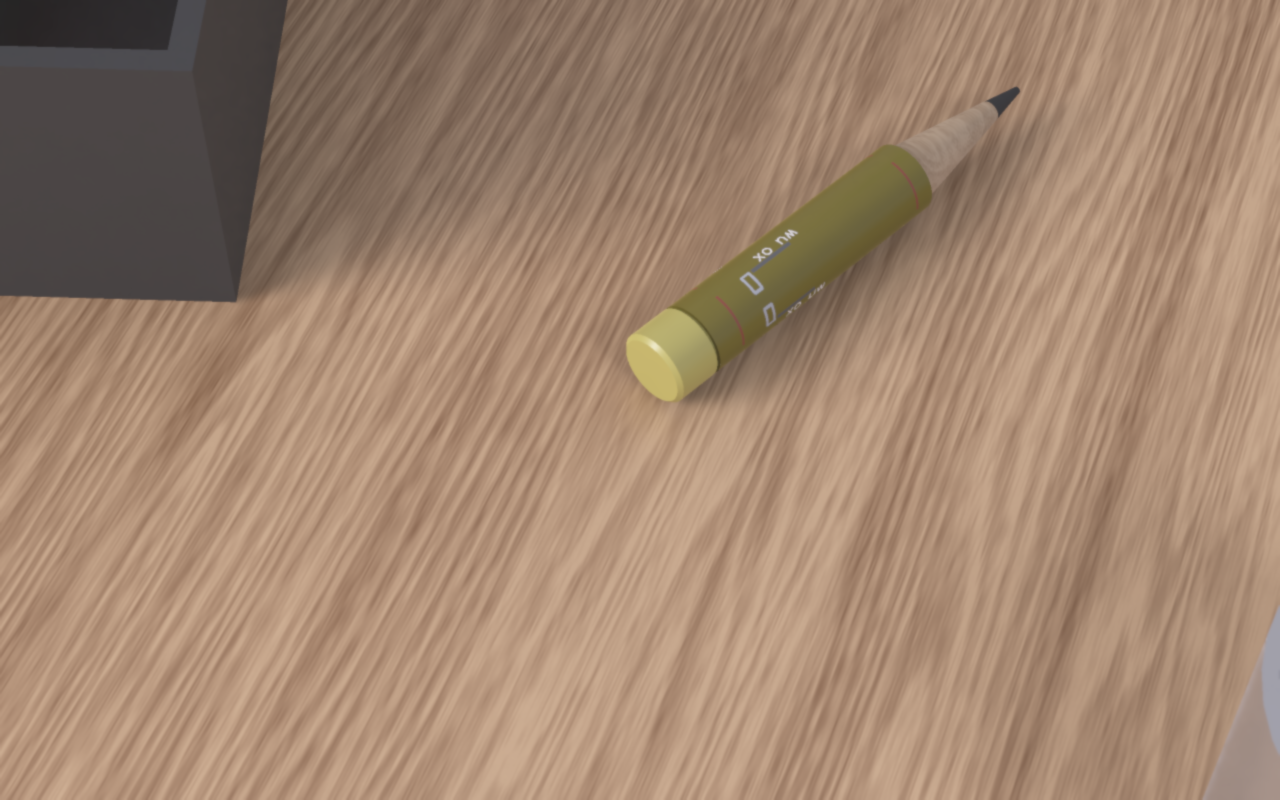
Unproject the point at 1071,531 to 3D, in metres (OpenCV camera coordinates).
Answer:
(0.094, 0.029, 0.531)

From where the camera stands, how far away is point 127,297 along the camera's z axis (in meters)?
0.568

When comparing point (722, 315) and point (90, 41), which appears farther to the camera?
point (90, 41)

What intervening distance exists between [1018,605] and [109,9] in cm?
27.9

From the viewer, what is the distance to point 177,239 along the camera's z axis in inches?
21.70

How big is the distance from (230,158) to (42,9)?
0.329ft

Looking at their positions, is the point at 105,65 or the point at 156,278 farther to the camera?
the point at 156,278

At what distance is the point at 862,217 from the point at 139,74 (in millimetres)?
167

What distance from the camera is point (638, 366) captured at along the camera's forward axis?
21.60 inches

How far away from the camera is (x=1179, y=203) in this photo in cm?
58.9

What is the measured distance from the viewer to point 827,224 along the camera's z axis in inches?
22.07

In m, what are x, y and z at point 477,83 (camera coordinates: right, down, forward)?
(-0.041, -0.079, 0.612)

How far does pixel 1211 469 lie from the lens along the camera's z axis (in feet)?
1.775

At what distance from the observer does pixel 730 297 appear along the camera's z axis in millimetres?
547

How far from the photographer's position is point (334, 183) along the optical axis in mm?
591

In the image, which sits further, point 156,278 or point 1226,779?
point 156,278

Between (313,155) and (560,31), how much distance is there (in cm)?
7.4
